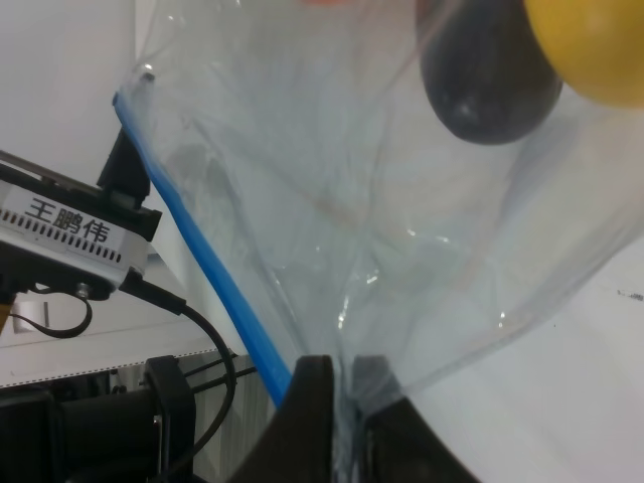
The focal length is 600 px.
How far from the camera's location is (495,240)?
285 millimetres

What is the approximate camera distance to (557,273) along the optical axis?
10.31 inches

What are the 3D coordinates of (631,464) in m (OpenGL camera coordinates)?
(0.047, -0.033, -0.091)

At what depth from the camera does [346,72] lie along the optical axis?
37.2cm

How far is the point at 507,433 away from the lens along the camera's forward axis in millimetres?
275

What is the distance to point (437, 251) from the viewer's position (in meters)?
0.313

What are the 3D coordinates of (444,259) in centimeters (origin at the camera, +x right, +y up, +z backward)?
(6.3, -0.7, -30.9)

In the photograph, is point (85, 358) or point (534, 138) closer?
point (534, 138)

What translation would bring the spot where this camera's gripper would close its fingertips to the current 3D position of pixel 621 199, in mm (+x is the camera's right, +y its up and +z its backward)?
(111, 48, -116)

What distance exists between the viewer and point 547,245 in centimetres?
26.5

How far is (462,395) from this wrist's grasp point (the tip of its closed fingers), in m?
0.198

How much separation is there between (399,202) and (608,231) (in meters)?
0.117

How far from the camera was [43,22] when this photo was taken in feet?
2.586

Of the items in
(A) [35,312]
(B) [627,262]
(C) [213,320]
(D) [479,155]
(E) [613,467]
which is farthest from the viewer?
(A) [35,312]

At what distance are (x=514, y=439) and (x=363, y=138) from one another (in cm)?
18.3

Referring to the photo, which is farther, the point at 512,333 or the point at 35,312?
the point at 35,312

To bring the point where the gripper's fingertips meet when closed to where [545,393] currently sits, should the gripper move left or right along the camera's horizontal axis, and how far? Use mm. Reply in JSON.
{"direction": "right", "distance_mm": 89}

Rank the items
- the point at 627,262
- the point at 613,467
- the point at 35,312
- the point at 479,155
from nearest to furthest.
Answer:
the point at 613,467 < the point at 627,262 < the point at 479,155 < the point at 35,312

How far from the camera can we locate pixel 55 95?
832 millimetres

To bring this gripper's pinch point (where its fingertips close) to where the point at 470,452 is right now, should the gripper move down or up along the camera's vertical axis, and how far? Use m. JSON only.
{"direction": "down", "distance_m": 0.070}

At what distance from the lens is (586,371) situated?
10.7cm

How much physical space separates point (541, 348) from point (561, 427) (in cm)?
14.9

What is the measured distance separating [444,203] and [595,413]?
21.5 centimetres

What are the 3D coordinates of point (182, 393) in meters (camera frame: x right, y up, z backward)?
(-0.136, -0.147, -0.603)

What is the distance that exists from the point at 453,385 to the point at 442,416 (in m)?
0.020

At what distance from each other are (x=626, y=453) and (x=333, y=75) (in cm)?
32.6

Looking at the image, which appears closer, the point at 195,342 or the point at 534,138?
the point at 534,138
